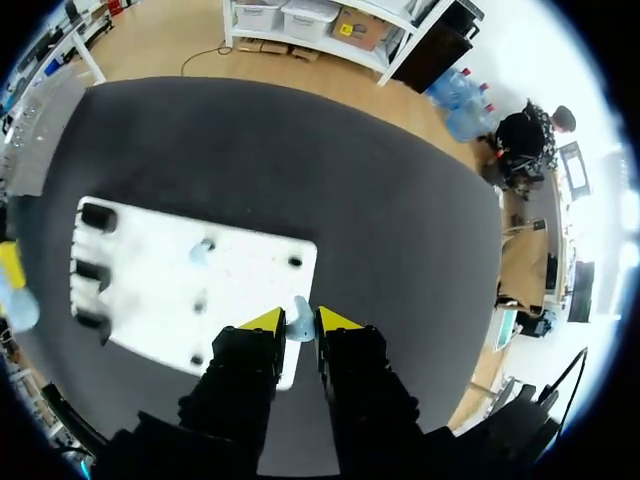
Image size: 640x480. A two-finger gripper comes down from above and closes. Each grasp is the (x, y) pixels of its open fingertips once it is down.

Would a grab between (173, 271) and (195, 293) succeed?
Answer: No

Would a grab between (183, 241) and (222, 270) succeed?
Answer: Yes

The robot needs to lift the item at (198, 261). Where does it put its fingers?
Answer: [[188, 241], [219, 268]]

